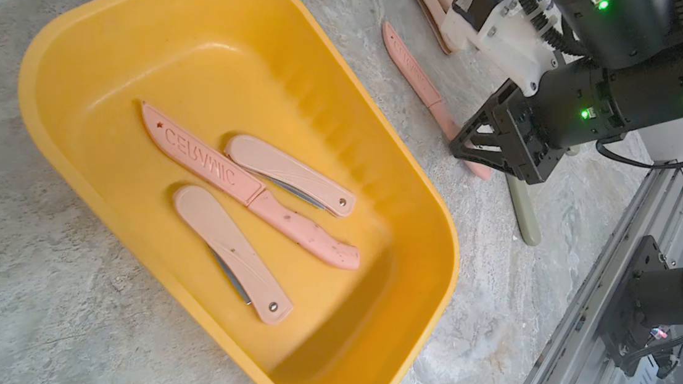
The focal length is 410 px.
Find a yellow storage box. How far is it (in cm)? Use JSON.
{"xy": [32, 85], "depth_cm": 17.5}
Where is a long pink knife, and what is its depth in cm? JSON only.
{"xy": [413, 72], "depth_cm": 39.1}
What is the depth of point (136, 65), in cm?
24.8
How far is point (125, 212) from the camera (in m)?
0.236
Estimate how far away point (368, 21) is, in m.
0.379
